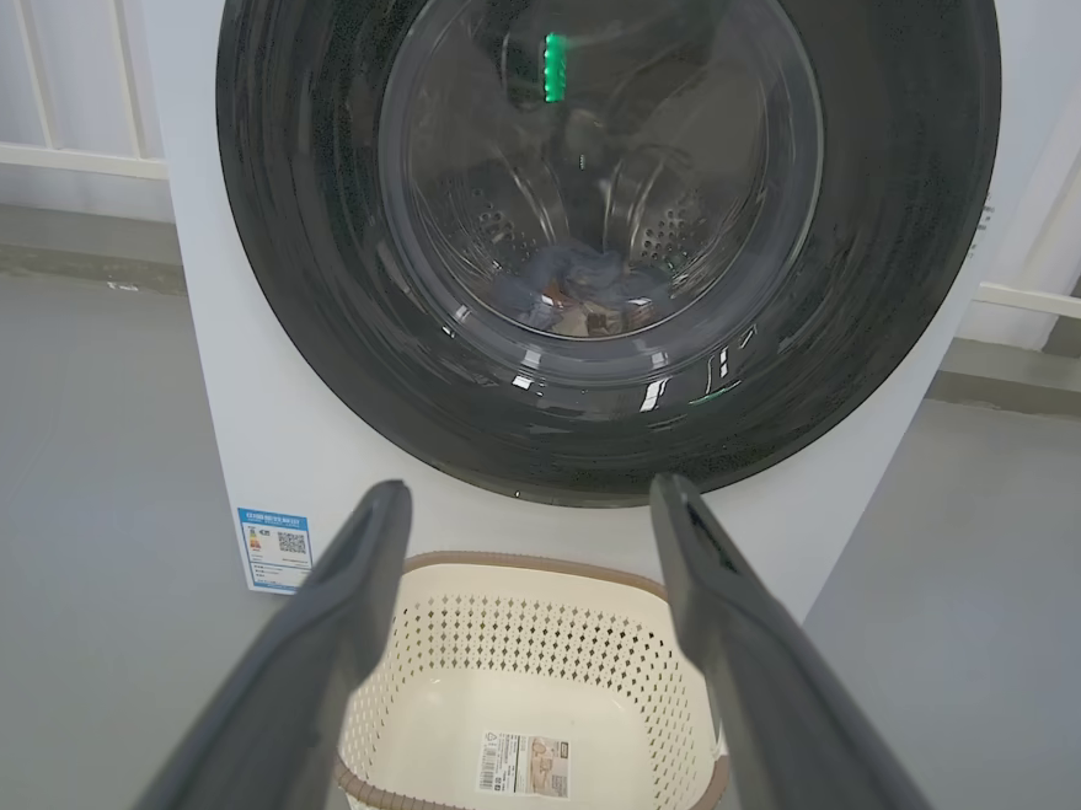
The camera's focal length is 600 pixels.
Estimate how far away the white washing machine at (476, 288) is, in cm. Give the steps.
True size ≈ 57.4 cm
Endpoints: (188, 288), (973, 288)
Apparent size = 973 - 188 = 785 px
Depth = focal length * true size / apparent size = 600 * 57.4 / 785 = 43.9 cm
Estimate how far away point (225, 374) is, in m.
0.480
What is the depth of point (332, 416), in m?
0.493
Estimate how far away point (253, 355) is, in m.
0.469
